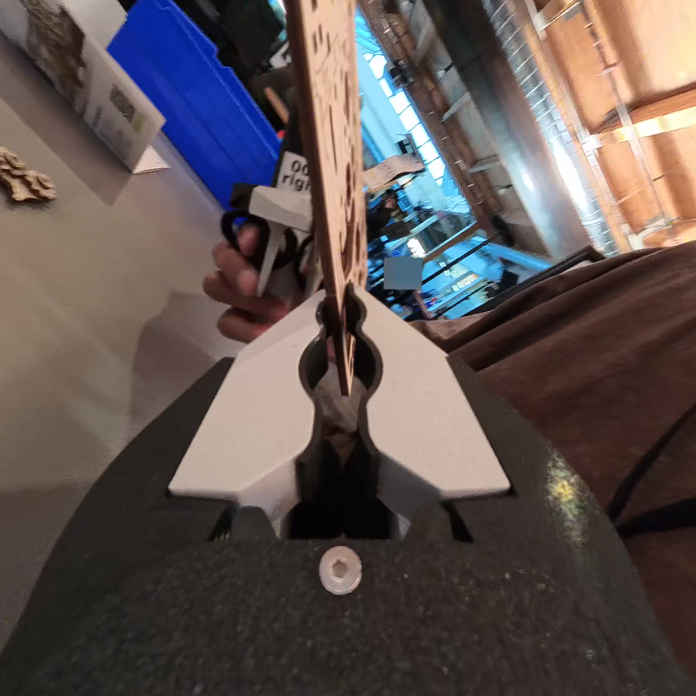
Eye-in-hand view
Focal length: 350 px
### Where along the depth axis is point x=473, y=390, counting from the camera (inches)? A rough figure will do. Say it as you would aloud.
Three inches.

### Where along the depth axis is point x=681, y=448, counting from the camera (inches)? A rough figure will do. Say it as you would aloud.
Nine inches.

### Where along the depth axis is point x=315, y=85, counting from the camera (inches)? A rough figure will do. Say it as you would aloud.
Three inches.

